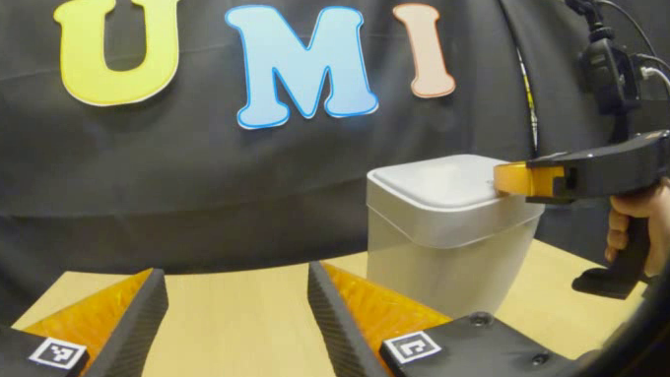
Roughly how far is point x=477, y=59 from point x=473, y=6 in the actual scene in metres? approx 0.23 m
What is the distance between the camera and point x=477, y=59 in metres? Close to 0.95 m.
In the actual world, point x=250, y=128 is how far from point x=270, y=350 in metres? Somewhere around 0.53 m.
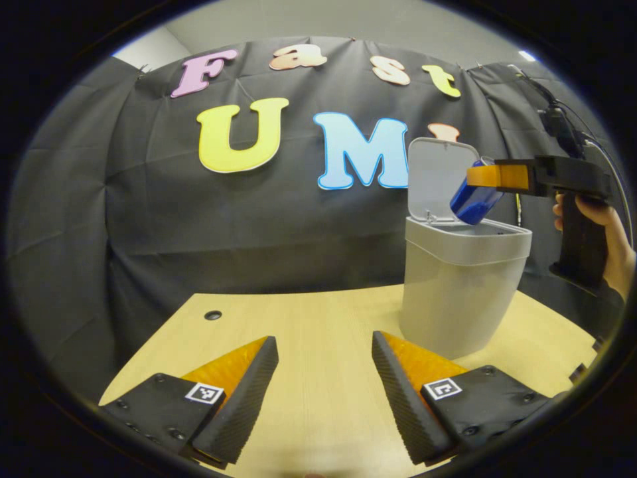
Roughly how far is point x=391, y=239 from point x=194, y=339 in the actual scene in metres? approx 0.71 m
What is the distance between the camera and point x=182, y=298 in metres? Close to 0.69 m.
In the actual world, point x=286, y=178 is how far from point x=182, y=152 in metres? Somewhere around 0.42 m.
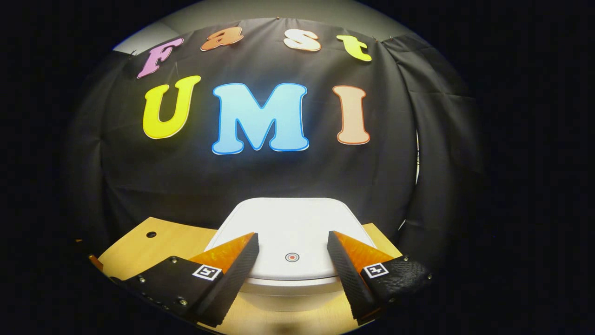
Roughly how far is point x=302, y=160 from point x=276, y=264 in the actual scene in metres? approx 0.44 m
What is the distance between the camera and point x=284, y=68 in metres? Close to 0.44 m.
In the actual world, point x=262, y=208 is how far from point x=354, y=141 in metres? Somewhere around 0.48 m.
